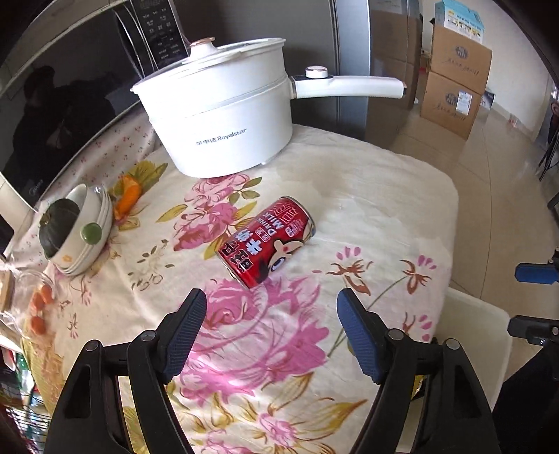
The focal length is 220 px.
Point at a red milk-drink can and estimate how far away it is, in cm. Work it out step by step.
Pixel: (267, 240)
Opposite edges: (230, 273), (303, 207)
Apparent size = √((303 - 230)² + (273 - 207)²) = 98 px
Physical size ≈ 8.6 cm
Depth = focal length × physical size / apparent size = 220 × 8.6 / 98 = 19.3 cm
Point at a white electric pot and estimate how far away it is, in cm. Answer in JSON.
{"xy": [223, 122], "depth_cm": 22.2}
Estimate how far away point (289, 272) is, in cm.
21.0
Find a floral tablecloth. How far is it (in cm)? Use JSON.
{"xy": [367, 195], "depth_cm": 24.7}
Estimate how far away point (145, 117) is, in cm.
36.2
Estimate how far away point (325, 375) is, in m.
0.150
